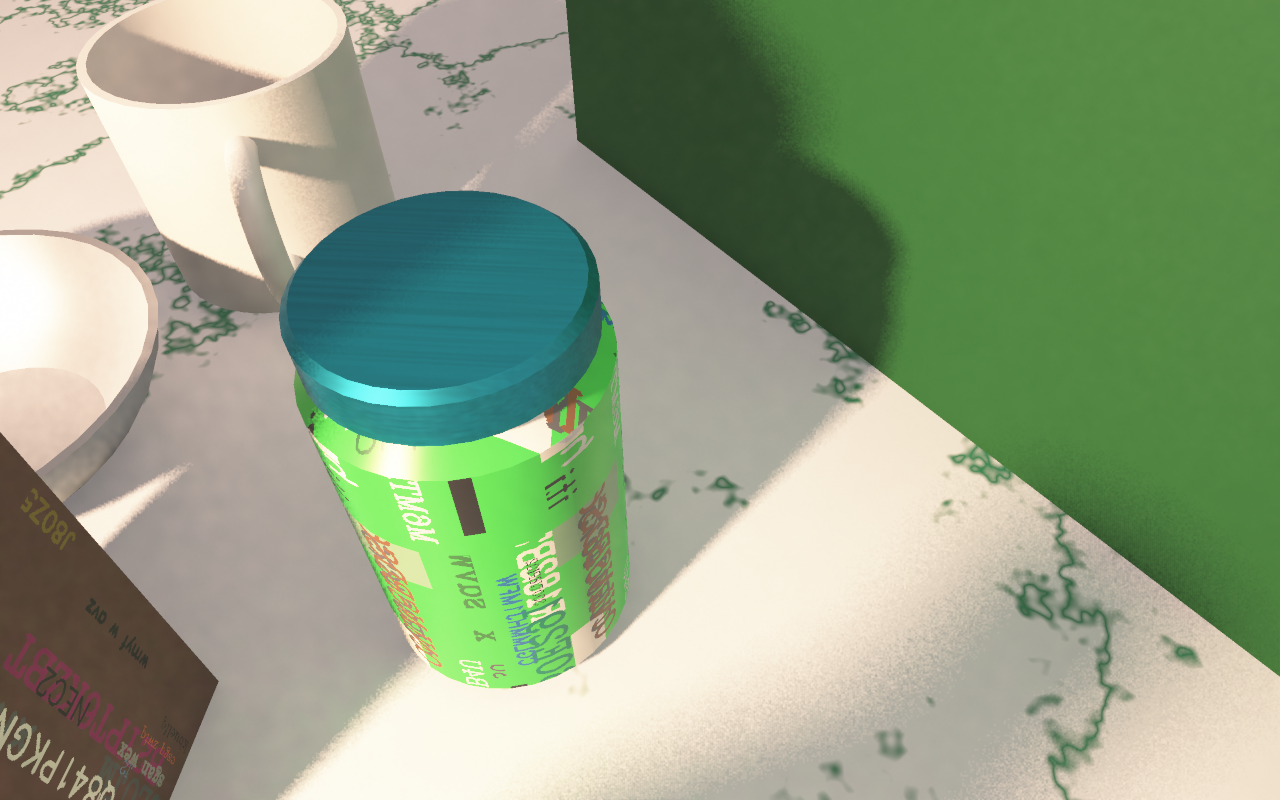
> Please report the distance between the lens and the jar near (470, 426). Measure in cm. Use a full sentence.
The range from the camera to the jar near (470, 426) is 16.0 centimetres.
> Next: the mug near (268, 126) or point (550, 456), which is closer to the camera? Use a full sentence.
Comparing the mug near (268, 126) with point (550, 456), the nearer to the camera is point (550, 456).
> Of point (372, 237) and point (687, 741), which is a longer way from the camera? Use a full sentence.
Between point (372, 237) and point (687, 741), the one lying at greater depth is point (687, 741).
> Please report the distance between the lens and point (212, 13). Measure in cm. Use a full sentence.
Point (212, 13) is at a depth of 33.8 centimetres.
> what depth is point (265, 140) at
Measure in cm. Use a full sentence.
Judging by eye, point (265, 140) is 29.2 centimetres from the camera.
